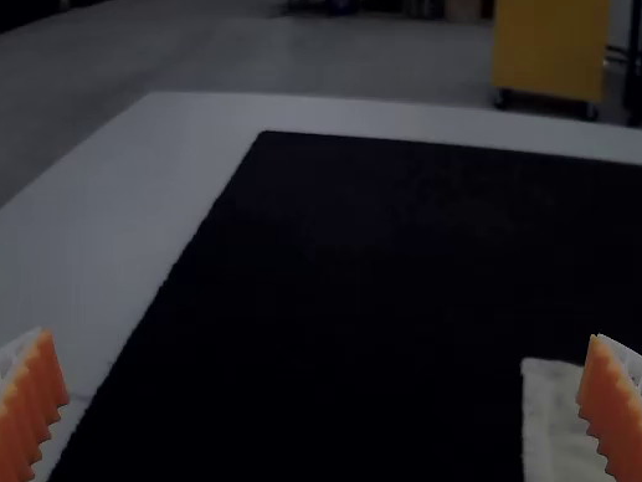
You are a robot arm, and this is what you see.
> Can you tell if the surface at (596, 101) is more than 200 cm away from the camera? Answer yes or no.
Yes
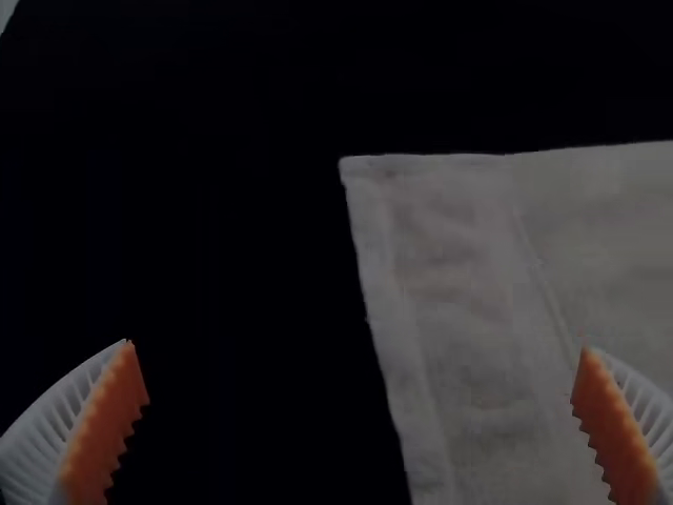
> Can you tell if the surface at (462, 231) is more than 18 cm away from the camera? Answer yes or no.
Yes
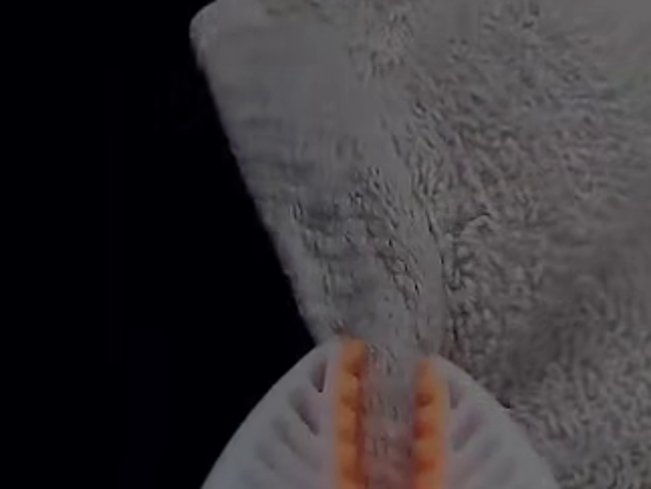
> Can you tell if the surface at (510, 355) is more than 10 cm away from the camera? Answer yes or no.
Yes
